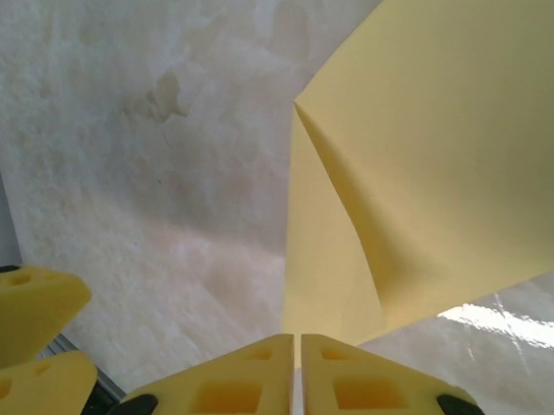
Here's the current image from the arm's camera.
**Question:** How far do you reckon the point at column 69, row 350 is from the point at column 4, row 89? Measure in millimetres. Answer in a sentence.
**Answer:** A straight line from the point at column 69, row 350 to the point at column 4, row 89 would be 318mm long.

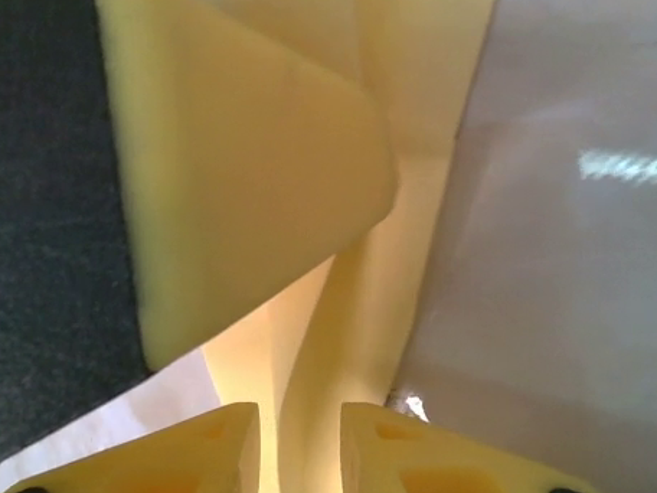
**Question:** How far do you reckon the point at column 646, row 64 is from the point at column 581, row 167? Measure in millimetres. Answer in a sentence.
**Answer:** A straight line from the point at column 646, row 64 to the point at column 581, row 167 would be 15mm long.

